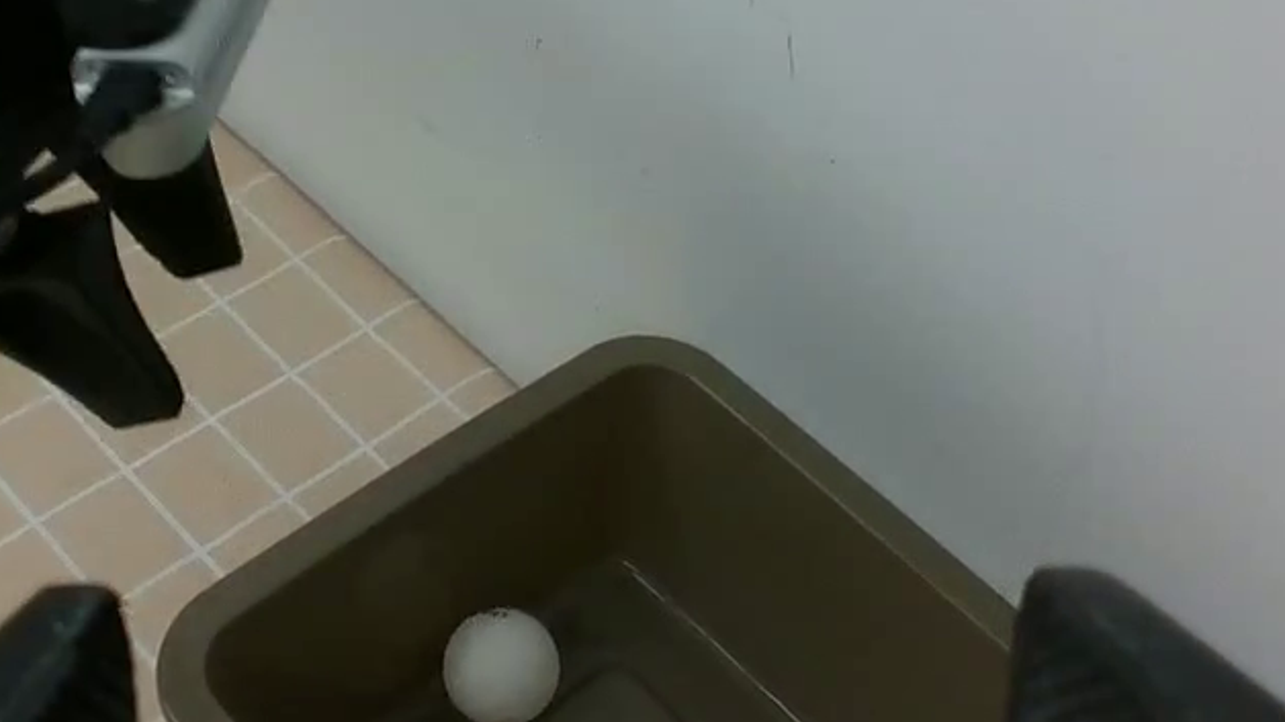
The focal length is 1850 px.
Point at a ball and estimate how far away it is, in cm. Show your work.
Position in the image: (500, 663)
Opposite edges: (442, 669), (557, 669)
Span in pixels = 557 - 442 = 115 px
Actual span ~ 3.9 cm
Distance = focal length * actual span / span in pixels = 1850 * 3.9 / 115 = 62.7 cm
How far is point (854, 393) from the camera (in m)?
0.61
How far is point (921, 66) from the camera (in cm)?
52.6
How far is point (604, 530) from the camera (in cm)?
69.1
